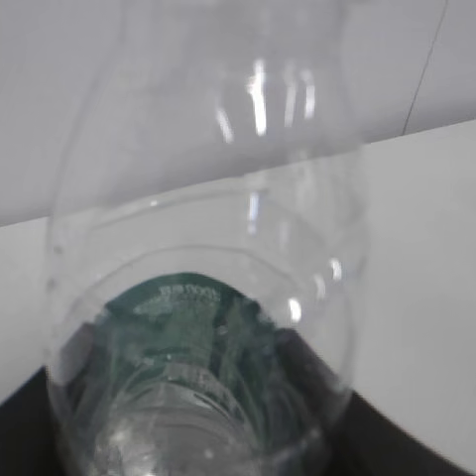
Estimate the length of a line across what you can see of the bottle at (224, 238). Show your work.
True span ≈ 19.3 cm
Opposite edges: (49, 238), (365, 238)
Span in pixels = 365 - 49 = 316 px
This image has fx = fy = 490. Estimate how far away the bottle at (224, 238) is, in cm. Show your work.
Depth = focal length * true span / span in pixels = 490 * 19.3 / 316 = 29.9 cm
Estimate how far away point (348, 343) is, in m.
0.230
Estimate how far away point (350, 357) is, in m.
0.220
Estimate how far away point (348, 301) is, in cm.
25.7
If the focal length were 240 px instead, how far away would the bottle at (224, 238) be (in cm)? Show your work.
Depth = focal length * true span / span in pixels = 240 * 19.3 / 316 = 14.7 cm
